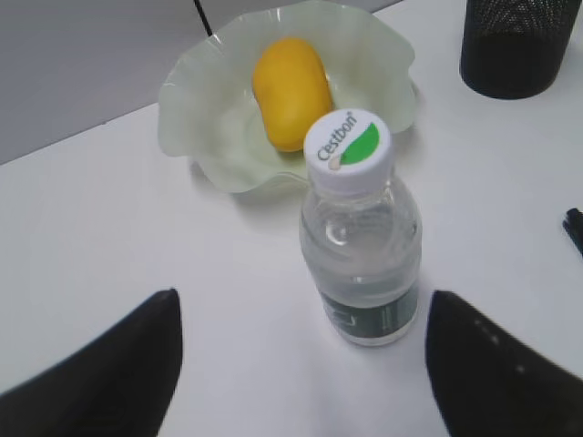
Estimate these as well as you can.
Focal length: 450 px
Q: Want to know: the bottle or the pen holder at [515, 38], nearer the gripper tips?
A: the bottle
Q: How far does the mango sit from the gripper fingertips?
A: 27.2 cm
